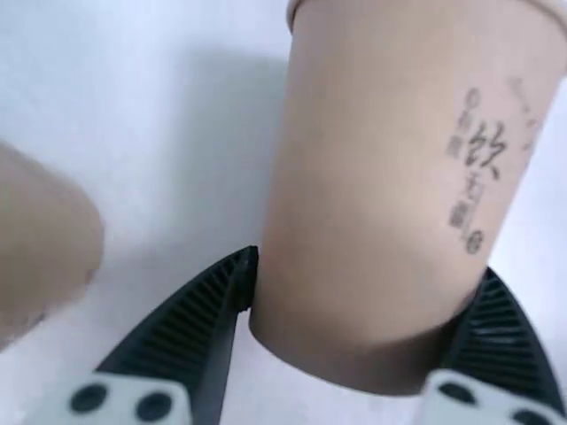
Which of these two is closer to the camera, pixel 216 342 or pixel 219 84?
pixel 216 342

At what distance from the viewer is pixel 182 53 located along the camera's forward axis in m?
0.152

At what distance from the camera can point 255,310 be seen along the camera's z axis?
115 millimetres

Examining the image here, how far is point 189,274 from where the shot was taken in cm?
14.5

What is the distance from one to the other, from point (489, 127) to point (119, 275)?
0.413ft

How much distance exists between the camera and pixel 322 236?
9.1cm

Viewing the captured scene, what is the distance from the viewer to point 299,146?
9.4cm

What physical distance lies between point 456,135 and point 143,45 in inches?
4.87

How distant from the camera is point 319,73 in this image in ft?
0.290

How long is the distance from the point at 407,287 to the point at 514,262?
89mm

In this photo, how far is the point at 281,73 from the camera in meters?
0.155

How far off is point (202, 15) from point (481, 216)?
12.7 centimetres

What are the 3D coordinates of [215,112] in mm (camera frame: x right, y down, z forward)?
(-29, -38, 151)

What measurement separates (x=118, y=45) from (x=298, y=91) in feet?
0.306

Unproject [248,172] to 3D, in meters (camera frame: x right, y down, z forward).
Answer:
(-0.017, -0.015, 0.150)

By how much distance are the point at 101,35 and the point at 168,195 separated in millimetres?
66

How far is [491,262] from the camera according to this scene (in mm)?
155

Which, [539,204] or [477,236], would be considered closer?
[477,236]

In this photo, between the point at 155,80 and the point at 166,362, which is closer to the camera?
the point at 166,362

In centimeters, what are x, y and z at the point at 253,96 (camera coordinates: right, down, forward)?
(-1.5, -4.5, 15.3)

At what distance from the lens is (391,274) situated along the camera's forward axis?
0.289ft
